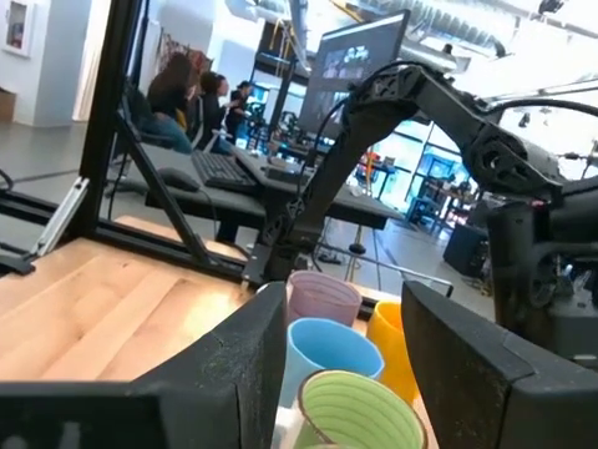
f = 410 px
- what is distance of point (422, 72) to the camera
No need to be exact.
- 50 cm
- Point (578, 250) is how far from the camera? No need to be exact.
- 33 cm
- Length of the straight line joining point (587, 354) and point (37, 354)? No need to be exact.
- 52 cm
